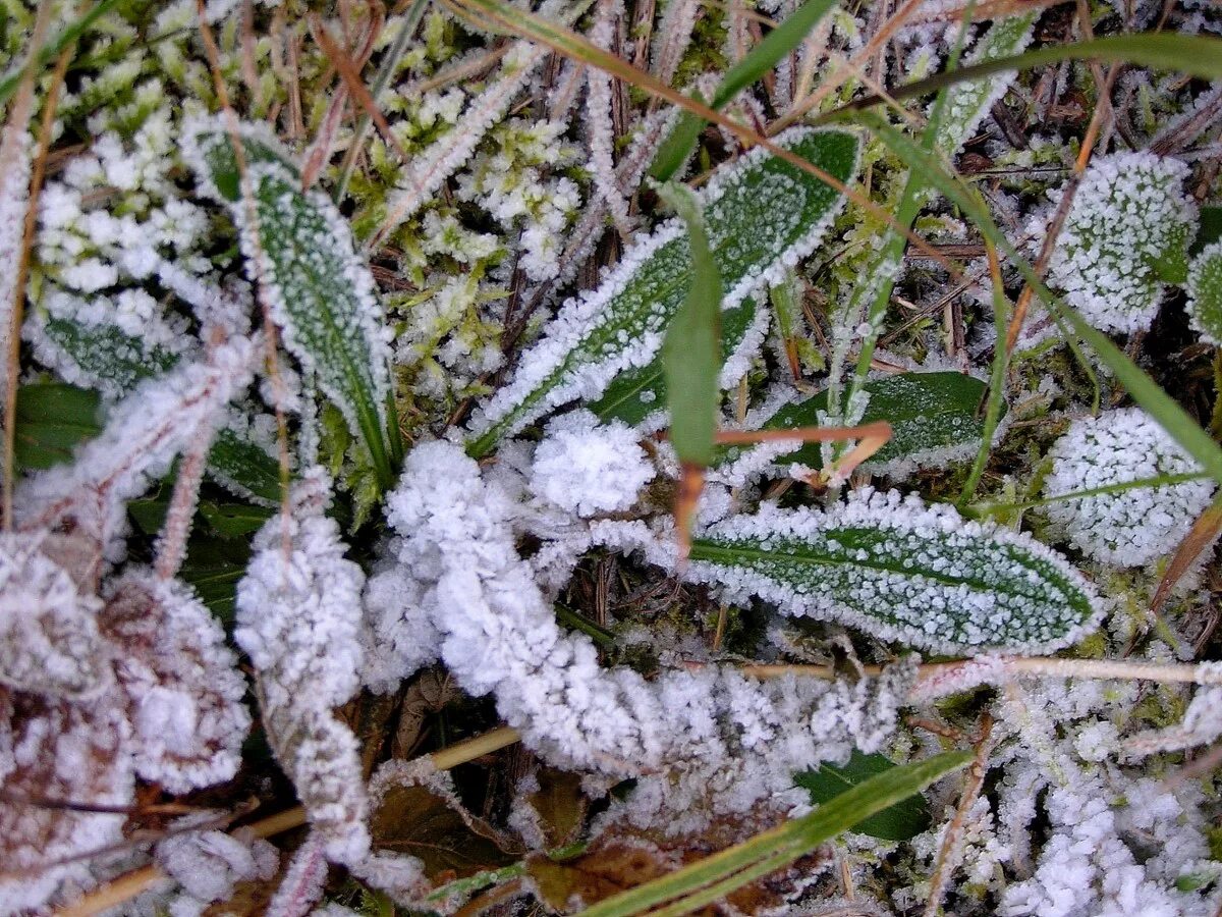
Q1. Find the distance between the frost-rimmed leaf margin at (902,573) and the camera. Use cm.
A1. 14.4

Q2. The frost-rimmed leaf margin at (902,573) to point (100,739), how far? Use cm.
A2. 8.9

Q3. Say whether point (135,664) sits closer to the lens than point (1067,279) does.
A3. Yes

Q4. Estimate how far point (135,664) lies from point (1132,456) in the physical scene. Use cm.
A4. 11.6

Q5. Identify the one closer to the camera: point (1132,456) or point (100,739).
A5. point (100,739)

